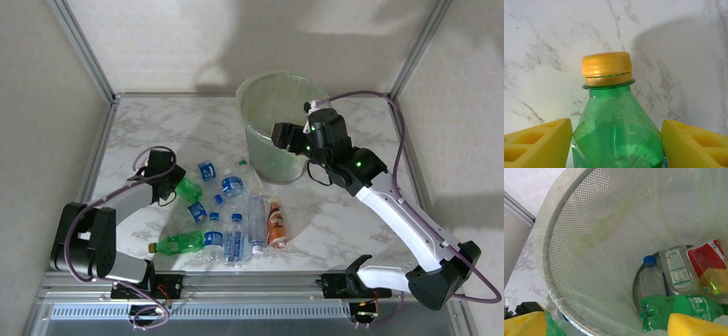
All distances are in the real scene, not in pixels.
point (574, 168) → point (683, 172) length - 15.7 cm
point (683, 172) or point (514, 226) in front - point (683, 172)
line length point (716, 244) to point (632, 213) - 15.6 cm
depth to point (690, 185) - 27.3 cm
